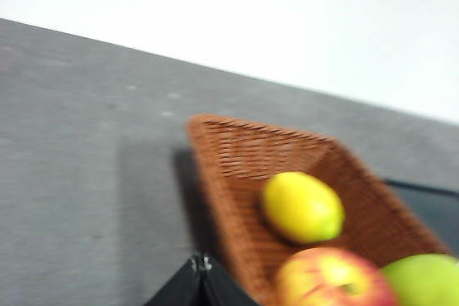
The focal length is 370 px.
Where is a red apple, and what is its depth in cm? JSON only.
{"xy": [335, 294], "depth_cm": 20.9}
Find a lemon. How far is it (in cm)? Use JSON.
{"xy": [302, 207], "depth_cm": 31.0}
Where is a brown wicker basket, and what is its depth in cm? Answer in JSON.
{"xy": [239, 152], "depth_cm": 40.7}
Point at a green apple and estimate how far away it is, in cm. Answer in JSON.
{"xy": [424, 279], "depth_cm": 24.0}
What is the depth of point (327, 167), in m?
0.425
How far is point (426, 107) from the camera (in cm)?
93.7
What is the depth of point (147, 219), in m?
0.325
